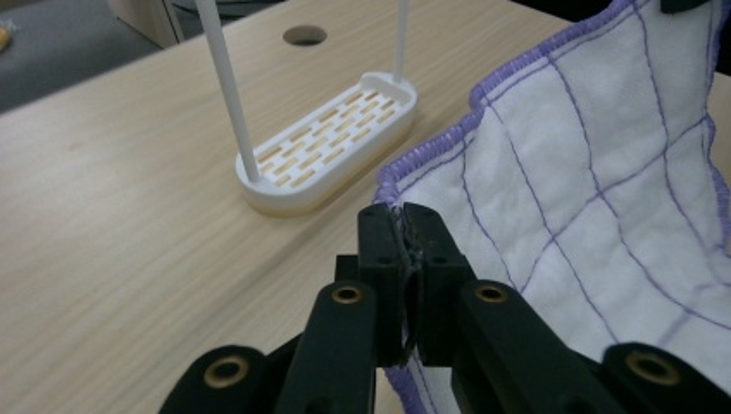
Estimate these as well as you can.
[INFO] point column 257, row 38 depth from viewpoint: 41.2 cm
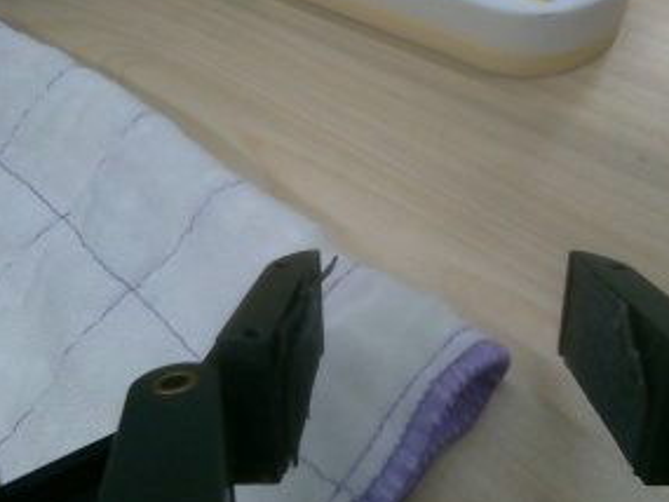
[INFO] point column 465, row 209 depth from viewpoint: 14.9 cm
